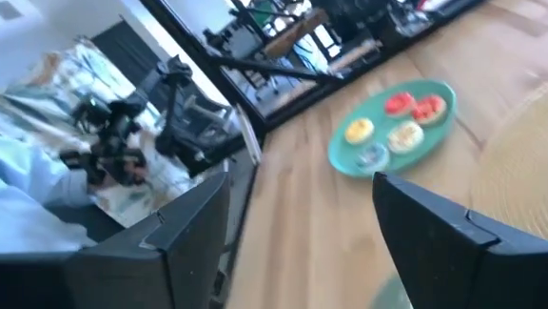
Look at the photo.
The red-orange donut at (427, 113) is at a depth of 423 mm.
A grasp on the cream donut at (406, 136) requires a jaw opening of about 47 mm.
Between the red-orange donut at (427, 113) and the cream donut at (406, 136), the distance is 49 mm.
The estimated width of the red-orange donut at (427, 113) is 45 mm.
